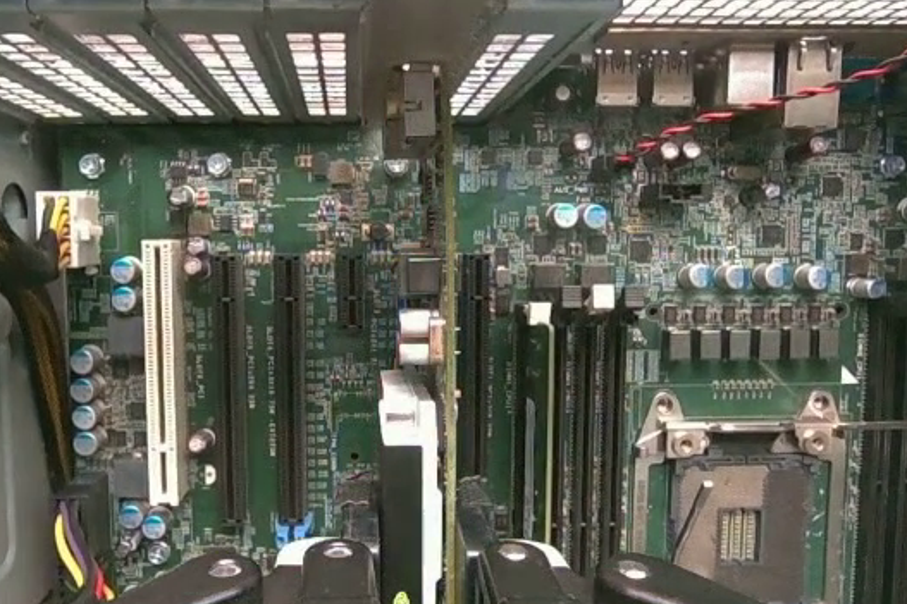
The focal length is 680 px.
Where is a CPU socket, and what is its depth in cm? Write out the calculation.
Location: (735, 522)
Opposite edges: (631, 499), (843, 510)
Size in pixels = √((843 - 631)² + (510 - 499)²) = 212 px
Physical size ≈ 7.6 cm
Distance = focal length × physical size / size in pixels = 680 × 7.6 / 212 = 24.4 cm
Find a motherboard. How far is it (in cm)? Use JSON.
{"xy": [322, 203], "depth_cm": 22.5}
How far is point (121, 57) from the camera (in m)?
0.142
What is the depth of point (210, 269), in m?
0.221
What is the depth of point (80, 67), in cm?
15.0
